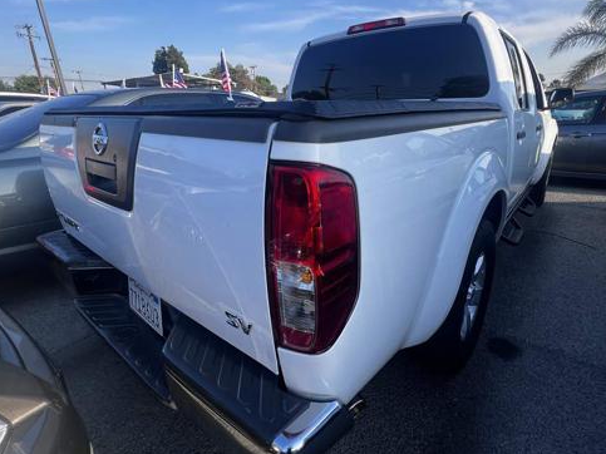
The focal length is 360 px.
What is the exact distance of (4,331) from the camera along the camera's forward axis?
1346 mm

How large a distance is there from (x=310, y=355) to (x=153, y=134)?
0.92m

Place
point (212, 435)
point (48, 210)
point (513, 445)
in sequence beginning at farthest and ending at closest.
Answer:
point (48, 210), point (513, 445), point (212, 435)

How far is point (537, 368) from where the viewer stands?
2144mm

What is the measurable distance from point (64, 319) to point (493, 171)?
3.32 meters

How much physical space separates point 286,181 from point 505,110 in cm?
204

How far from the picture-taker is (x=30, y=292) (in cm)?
349

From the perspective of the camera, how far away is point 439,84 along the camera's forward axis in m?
2.54

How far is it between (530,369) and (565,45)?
52.3 ft

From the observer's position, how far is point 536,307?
2.72 meters

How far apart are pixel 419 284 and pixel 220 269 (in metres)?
0.75

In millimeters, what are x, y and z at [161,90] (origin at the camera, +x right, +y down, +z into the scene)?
(-1722, -1688, 4517)

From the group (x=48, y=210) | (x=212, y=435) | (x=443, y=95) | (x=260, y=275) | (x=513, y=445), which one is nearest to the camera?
(x=260, y=275)

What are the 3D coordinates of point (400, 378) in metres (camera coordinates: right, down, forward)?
(0.60, 0.90, 2.18)

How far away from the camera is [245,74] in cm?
5728

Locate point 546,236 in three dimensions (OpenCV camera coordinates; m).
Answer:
(2.87, 0.11, 4.01)

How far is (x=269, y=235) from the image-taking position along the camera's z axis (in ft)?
3.30

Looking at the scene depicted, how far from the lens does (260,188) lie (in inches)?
38.6

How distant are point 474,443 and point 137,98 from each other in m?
4.39

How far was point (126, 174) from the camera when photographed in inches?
57.0

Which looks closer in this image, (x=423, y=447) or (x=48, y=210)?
(x=423, y=447)

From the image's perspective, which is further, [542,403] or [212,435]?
[542,403]

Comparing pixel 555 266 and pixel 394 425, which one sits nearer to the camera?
pixel 394 425
